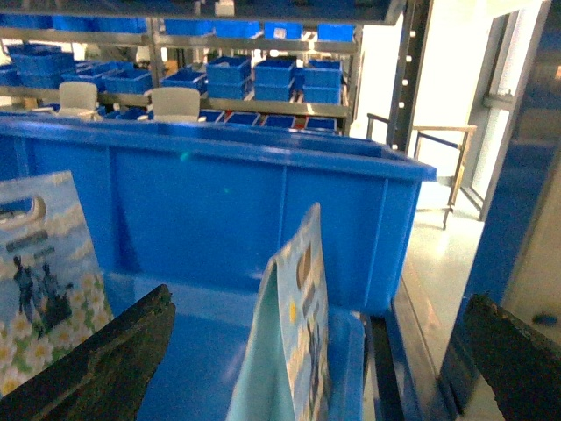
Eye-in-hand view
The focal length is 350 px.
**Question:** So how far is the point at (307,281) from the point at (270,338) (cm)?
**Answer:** 5.6 cm

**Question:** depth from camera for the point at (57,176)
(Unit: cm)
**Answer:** 30.8 cm

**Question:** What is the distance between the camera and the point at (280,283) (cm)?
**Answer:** 16.4 cm

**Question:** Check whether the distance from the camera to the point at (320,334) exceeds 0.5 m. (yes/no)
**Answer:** no

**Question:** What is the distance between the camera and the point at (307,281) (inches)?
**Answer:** 8.7 in

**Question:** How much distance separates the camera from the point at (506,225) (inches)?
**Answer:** 7.9 in

